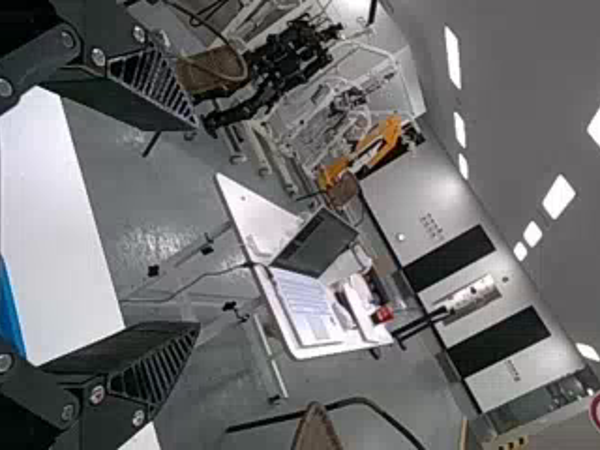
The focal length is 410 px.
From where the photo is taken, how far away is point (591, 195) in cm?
386.4

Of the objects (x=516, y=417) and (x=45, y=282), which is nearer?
(x=45, y=282)

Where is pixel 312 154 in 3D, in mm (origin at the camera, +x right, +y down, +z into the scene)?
(189, -1008, 5843)

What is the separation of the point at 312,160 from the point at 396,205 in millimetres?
3839

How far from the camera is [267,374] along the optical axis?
2.272 metres

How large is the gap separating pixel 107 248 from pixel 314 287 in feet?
3.224

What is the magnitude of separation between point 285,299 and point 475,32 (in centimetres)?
453.9

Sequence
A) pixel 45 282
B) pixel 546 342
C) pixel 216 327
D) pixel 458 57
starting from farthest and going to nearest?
pixel 546 342, pixel 458 57, pixel 216 327, pixel 45 282

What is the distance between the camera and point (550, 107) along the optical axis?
367.4cm

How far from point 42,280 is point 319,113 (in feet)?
16.553

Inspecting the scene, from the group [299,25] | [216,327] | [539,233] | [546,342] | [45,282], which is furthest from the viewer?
[546,342]

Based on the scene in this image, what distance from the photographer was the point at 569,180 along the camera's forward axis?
13.682ft

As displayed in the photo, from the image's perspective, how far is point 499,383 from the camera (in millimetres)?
8540

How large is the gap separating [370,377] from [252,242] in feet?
10.367

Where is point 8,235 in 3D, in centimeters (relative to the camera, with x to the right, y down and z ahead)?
(-30.4, 1.1, 45.7)

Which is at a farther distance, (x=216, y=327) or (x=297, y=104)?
(x=297, y=104)

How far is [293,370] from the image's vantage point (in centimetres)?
260.5

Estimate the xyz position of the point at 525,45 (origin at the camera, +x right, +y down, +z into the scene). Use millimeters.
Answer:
(2060, -1639, 3497)

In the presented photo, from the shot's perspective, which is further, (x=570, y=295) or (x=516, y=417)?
(x=516, y=417)

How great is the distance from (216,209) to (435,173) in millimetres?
7070

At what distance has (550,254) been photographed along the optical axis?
631.8 cm

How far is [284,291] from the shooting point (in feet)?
3.749

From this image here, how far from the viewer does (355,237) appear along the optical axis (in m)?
1.434
